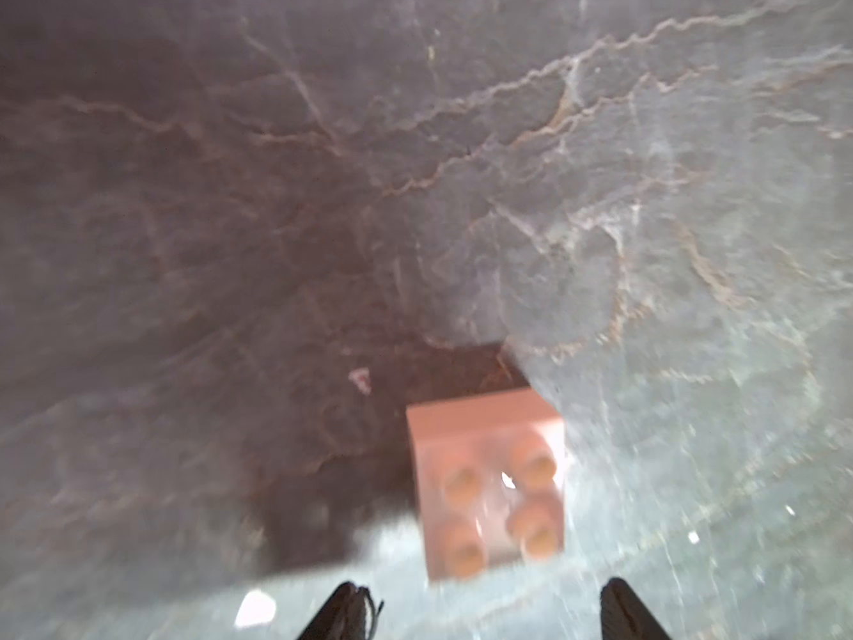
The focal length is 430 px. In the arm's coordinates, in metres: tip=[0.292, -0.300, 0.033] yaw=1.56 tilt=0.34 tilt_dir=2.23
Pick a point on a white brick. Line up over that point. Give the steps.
White brick: at (486, 483)
Spot straight below the gripper: (461, 542)
Gap right in the picture ≈ 0.001 m
Gap up in the picture ≈ 0.027 m
Picture right, in the arm's axes = (cos(yaw), sin(yaw)) = (cos(1.56), sin(1.56)) = (0.011, 1.000)
Picture up, in the arm's axes = (-sin(yaw), cos(yaw)) = (-1.000, 0.011)
Move = gap right * picture right + gap up * picture up = 0.001 * (0.011, 1.000) + 0.027 * (-1.000, 0.011) = (-0.027, 0.001) m
New position = tip + move = (0.292, -0.300) + (-0.027, 0.001) = (0.265, -0.299) m
Distance to move = sqrt((-0.027)^2 + 0.001^2) = 0.027 m
Lined up before the move (within 0.02 m)? 0.027 >= 0.02, so no
